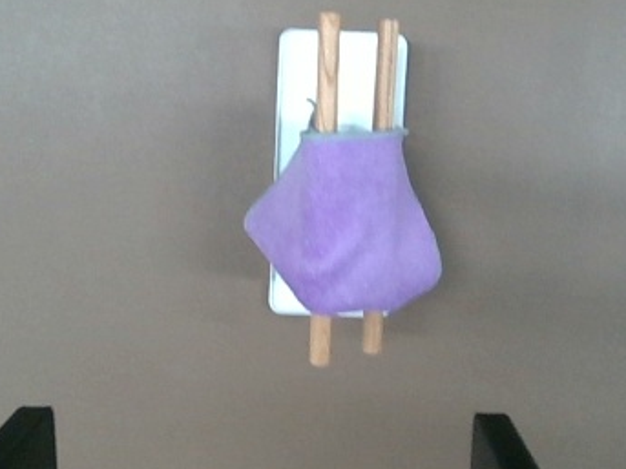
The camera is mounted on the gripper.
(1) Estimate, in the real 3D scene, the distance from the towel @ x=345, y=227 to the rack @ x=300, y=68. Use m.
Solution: Looks like 0.167 m.
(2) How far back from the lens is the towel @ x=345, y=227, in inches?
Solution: 19.1 in, roughly.
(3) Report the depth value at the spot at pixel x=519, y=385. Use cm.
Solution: It's 64.4 cm away.
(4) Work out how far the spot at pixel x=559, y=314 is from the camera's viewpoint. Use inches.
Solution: It's about 24.9 in away.
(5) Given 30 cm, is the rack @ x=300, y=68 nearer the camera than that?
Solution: No
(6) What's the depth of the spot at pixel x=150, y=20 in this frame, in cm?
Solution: Its depth is about 57.9 cm.
